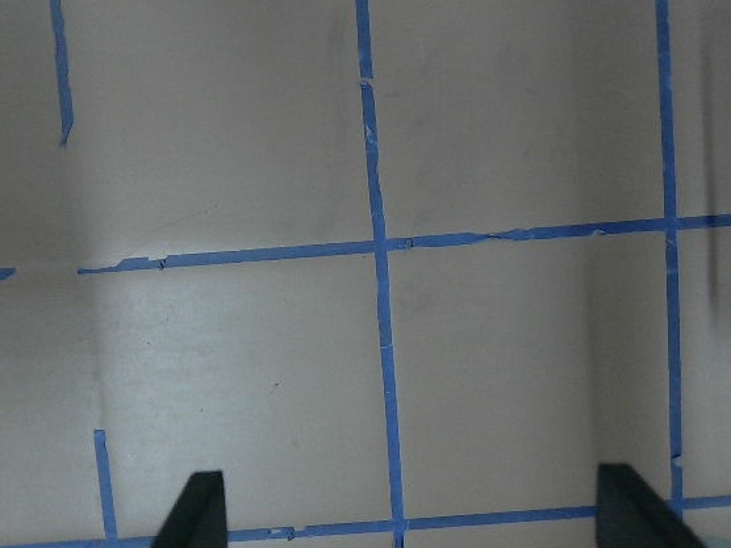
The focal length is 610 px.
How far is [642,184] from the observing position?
19.49 inches

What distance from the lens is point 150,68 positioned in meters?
0.484

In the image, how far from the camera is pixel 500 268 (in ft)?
1.647

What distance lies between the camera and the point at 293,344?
0.508 meters

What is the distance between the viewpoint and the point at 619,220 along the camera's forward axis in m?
0.498

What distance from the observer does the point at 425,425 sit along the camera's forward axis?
20.30 inches

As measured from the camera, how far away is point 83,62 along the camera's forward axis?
48.3 centimetres

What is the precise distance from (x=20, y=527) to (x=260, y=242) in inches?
12.69

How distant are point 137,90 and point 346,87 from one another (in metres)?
0.168

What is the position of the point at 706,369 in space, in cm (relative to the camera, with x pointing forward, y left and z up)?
(51.1, -28.4, -8.0)

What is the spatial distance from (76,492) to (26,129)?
0.305 metres

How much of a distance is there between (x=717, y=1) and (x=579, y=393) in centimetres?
33.3

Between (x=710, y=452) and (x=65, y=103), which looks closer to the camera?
(x=65, y=103)

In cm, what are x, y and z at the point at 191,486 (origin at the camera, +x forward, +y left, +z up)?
(13.6, 3.9, -4.7)

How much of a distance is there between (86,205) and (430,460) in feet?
1.162

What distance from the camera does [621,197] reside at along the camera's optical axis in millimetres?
496

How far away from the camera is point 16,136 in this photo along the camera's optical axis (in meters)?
0.489

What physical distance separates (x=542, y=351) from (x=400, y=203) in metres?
0.170

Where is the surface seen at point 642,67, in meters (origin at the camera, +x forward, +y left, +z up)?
(0.485, -0.221, 0.165)

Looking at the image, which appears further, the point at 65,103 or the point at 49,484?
the point at 49,484
